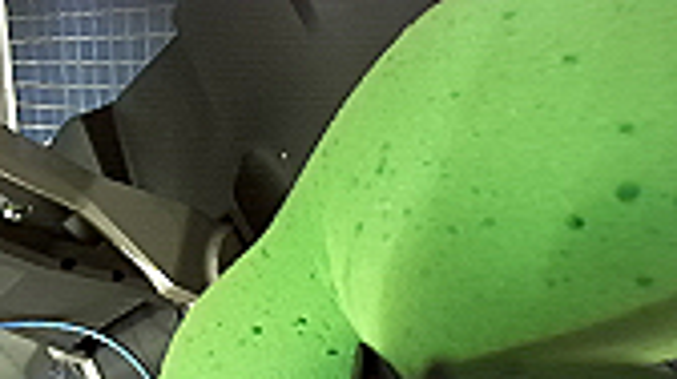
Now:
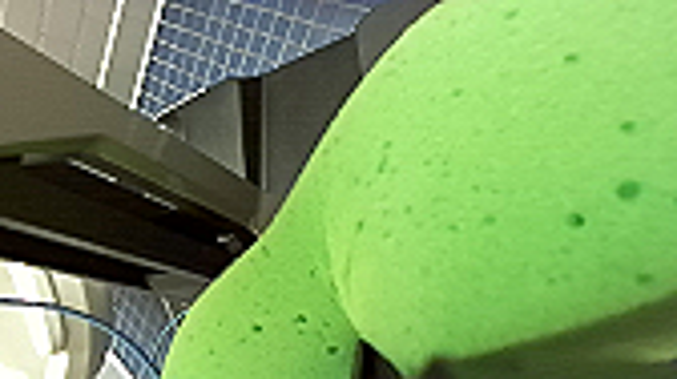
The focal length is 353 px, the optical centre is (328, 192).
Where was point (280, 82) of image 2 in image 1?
[131, 105]
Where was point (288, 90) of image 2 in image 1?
[140, 111]
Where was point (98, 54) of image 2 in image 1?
out of view
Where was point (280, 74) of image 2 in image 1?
[129, 96]
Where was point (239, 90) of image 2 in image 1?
[86, 128]
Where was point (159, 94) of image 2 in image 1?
hidden
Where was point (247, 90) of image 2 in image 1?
[97, 125]
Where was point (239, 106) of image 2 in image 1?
[91, 145]
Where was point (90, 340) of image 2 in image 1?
out of view
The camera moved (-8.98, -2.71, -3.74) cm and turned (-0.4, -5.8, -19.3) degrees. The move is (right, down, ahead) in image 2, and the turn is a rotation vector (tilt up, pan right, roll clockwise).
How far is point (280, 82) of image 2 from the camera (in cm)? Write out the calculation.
In image 1: (131, 105)
Lens distortion: small
Without the rotation = (131, 105) rotated by (0.4, 5.8, 19.3) degrees = (212, 54)
Shift in x = 212 - 280 = -68 px
Pixels from centre = 212 - 328 = -116 px
Depth = (focal length · move right - pixels from centre · move ahead) / shift = (353 · (-8.98) - (-116) · (-3.74)) / (-68) = (-3169.94 - 433.84) / (-68) = -3603.78 / (-68) = 53.0 cm
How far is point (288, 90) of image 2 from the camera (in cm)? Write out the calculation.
In image 1: (140, 111)
Lens distortion: small
Without the rotation = (140, 111) rotated by (0.4, 5.8, 19.3) degrees = (218, 62)
Shift in x = 218 - 288 = -70 px
Pixels from centre = 218 - 328 = -110 px
Depth = (focal length · move right - pixels from centre · move ahead) / shift = (353 · (-8.98) - (-110) · (-3.74)) / (-70) = (-3169.94 - 411.4) / (-70) = -3581.34 / (-70) = 51.2 cm
